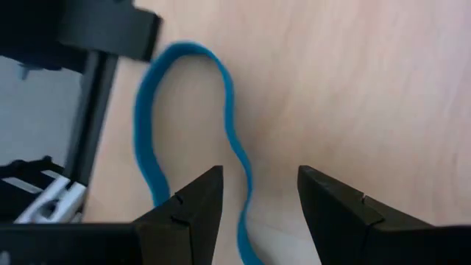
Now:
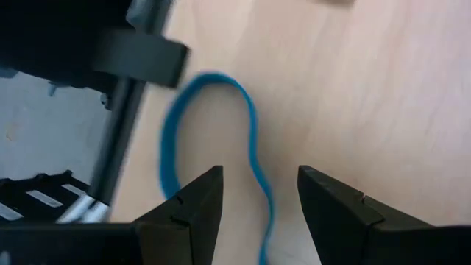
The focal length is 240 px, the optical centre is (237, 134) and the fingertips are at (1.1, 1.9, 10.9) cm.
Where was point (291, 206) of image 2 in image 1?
[267, 179]
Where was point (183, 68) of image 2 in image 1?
[156, 39]
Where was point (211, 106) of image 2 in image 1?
[187, 80]
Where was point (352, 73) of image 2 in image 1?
[328, 43]
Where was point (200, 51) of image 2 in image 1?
[173, 22]
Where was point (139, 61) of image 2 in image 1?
[109, 33]
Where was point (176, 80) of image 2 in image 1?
[149, 53]
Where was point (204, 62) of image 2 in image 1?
[178, 33]
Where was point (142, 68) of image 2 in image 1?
[113, 40]
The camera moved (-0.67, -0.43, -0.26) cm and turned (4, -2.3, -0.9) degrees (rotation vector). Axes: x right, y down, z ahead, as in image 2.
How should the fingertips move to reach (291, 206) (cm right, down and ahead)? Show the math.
Match in image 1: (267, 179)
Lens distortion: small
Corrected for the turn = (267, 179) rotated by (-4, 2.3, 0.9) degrees = (277, 197)
Parallax in x = 277 - 291 = -14 px
Pixels from centre = 277 - 237 = 40 px
Depth = (focal length · move right - pixels from centre · move ahead) / parallax = (240 · (-0.67) - 40 · (-0.26)) / (-14) = (-160.8 - (-10.4)) / (-14) = -150.4 / (-14) = 10.7 cm
Right of the camera = (x - centre x) · depth / focal length = (291 - 237) · 10.7 / 240 = 2.4 cm
Down from the camera = (y - centre y) · depth / focal length = (206 - 134) · 10.7 / 240 = 3.2 cm
From the fingertips = (right, down, depth) - fingertips = (2.4, 3.2, 10.7) - (1.1, 1.9, 10.9) = (1.3, 1.3, -0.2) cm
Between the fingers? maybe
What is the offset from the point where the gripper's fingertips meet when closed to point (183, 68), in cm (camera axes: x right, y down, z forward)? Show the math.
Match in image 1: (156, 39)
Lens distortion: small
Corrected for the turn = (156, 39) rotated by (-4, 2.3, 0.9) degrees = (170, 58)
Parallax in x = 170 - 183 = -13 px
Pixels from centre = 170 - 237 = -67 px
Depth = (focal length · move right - pixels from centre · move ahead) / parallax = (240 · (-0.67) - (-67) · (-0.26)) / (-13) = (-160.8 - 17.42) / (-13) = -178.22 / (-13) = 13.7 cm
Right of the camera = (x - centre x) · depth / focal length = (183 - 237) · 13.7 / 240 = -3.1 cm
Down from the camera = (y - centre y) · depth / focal length = (68 - 134) · 13.7 / 240 = -3.8 cm
From the fingertips = (right, down, depth) - fingertips = (-3.1, -3.8, 13.7) - (1.1, 1.9, 10.9) = (-4.2, -5.7, 2.8) cm
Between the fingers? no
